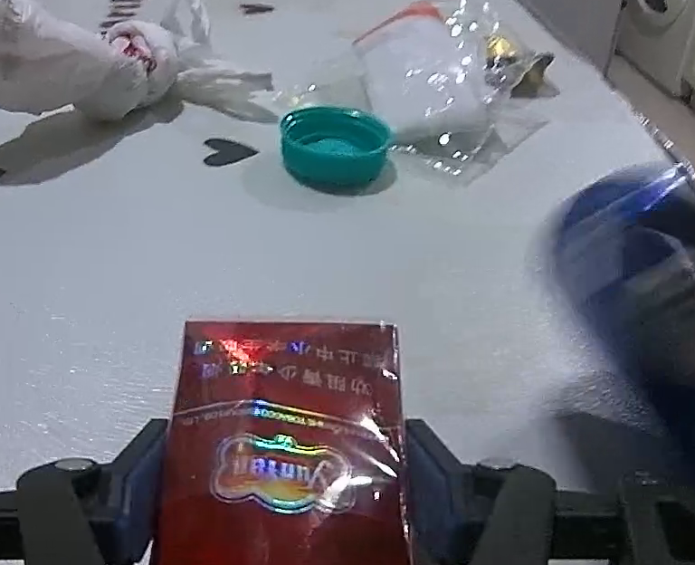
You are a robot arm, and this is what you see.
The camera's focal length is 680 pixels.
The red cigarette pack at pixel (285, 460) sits 0.132 metres from the camera.
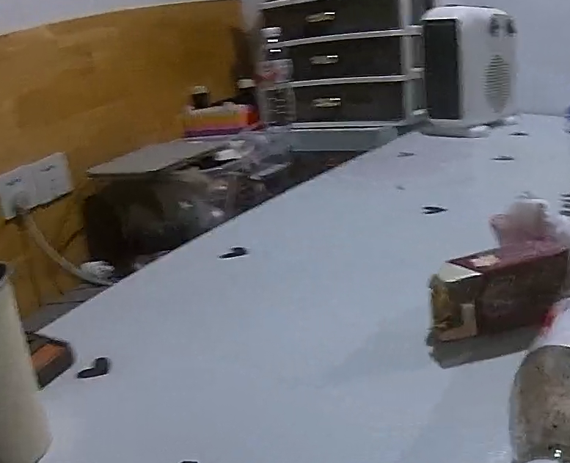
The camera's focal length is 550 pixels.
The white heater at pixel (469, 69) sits 0.866 metres from the camera.
